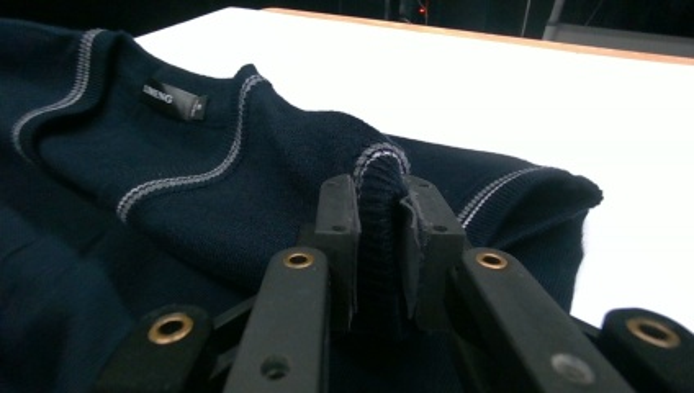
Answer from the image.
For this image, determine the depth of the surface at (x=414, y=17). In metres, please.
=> roughly 1.979 m
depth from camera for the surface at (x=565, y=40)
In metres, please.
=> roughly 1.465 m
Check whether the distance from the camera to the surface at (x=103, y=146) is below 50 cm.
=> yes
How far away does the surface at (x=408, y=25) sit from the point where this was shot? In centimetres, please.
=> roughly 58.9 cm
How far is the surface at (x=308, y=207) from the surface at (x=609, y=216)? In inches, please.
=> roughly 7.1 in
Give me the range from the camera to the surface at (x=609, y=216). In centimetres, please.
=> roughly 20.7 cm
